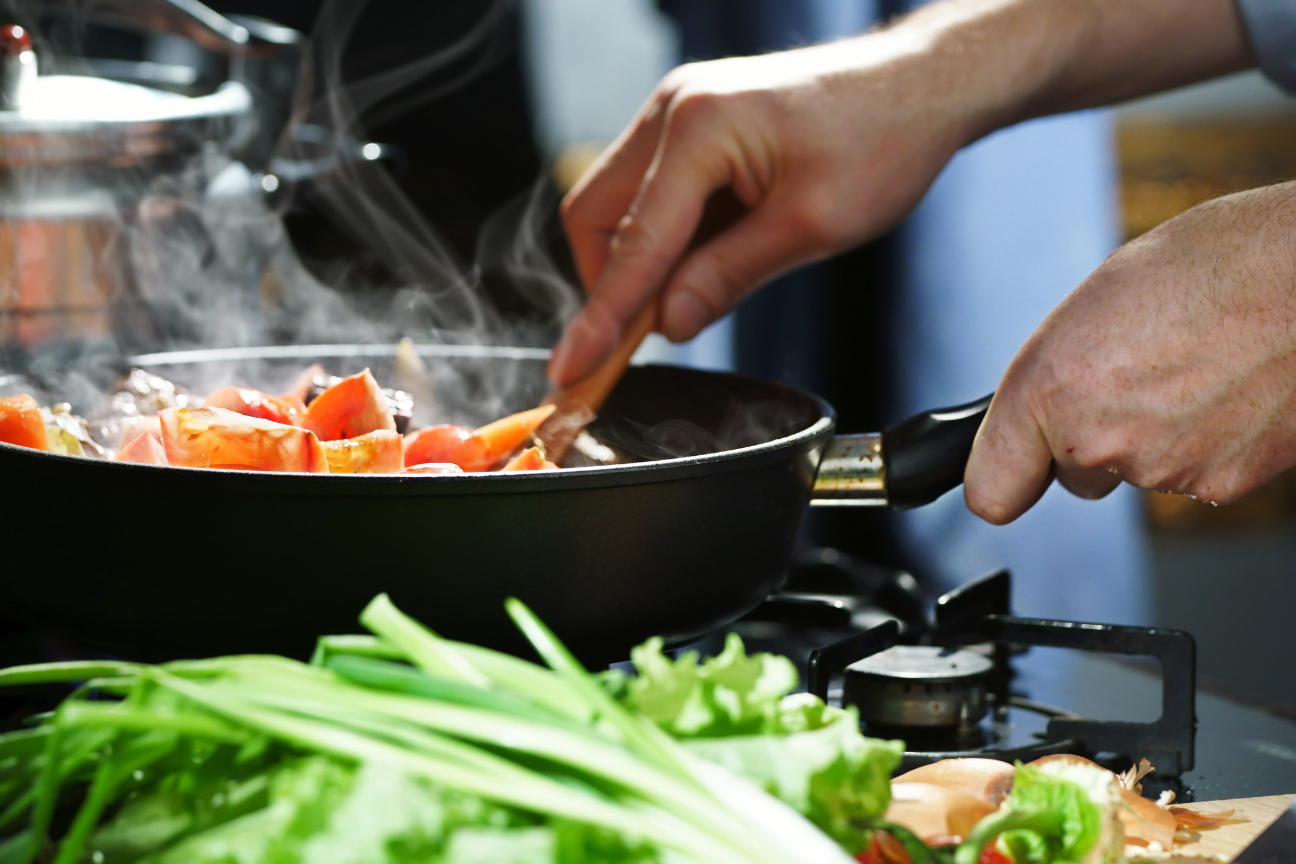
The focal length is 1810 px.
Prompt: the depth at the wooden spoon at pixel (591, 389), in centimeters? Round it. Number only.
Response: 66

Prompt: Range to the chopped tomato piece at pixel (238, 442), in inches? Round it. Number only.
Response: 20

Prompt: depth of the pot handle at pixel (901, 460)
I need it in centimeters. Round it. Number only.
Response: 57

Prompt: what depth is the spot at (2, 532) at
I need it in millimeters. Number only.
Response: 505

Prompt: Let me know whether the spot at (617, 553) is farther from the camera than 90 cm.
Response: No

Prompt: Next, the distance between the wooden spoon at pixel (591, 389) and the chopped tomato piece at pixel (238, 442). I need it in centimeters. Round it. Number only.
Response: 18

